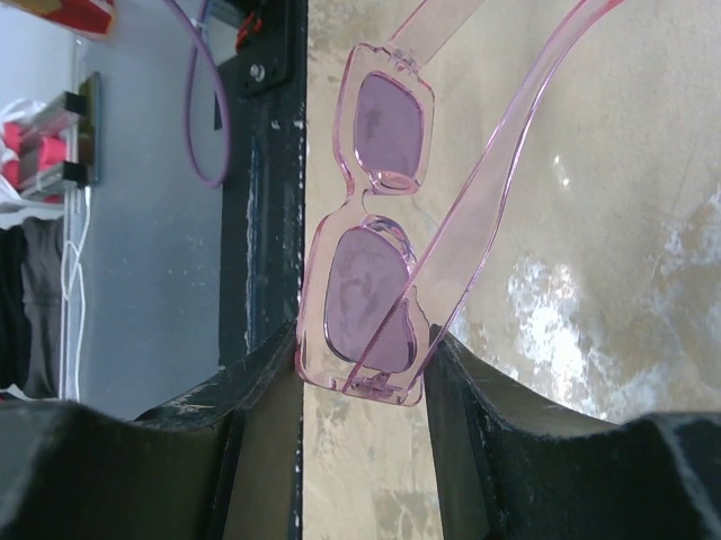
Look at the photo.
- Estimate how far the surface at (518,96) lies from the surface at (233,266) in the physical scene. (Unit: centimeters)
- 28.4 centimeters.
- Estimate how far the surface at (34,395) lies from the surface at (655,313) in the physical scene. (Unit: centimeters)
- 113.5 centimeters.
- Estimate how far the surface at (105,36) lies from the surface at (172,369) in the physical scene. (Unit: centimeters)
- 51.0 centimeters.
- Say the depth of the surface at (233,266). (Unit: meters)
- 0.415 meters.
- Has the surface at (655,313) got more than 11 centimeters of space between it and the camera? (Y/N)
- Y.
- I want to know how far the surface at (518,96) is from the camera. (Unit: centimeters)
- 25.3 centimeters.
